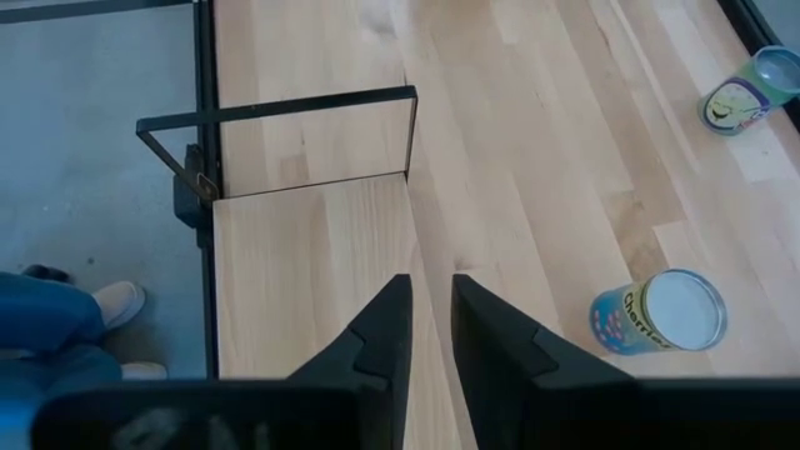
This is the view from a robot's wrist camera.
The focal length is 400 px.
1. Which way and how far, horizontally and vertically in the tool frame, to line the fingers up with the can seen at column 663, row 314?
208 mm to the right, 133 mm down
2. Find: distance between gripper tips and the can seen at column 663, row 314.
311 mm
